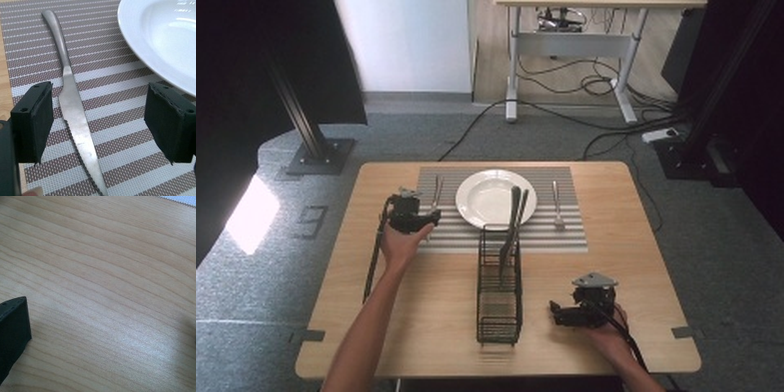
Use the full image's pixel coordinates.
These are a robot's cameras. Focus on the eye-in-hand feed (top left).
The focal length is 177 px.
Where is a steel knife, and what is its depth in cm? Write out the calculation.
Pixel: (73, 106)
Edge pixels: (61, 107), (81, 101)
Apparent span = √((81 - 61)² + (107 - 101)²) = 21 px
Physical span ≈ 2.0 cm
Distance = focal length · physical span / apparent span = 177 · 2.0 / 21 = 16.9 cm
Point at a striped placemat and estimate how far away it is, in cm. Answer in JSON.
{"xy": [107, 61], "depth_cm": 20.6}
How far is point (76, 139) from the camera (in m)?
0.151
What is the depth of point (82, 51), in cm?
21.1
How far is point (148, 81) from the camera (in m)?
0.196
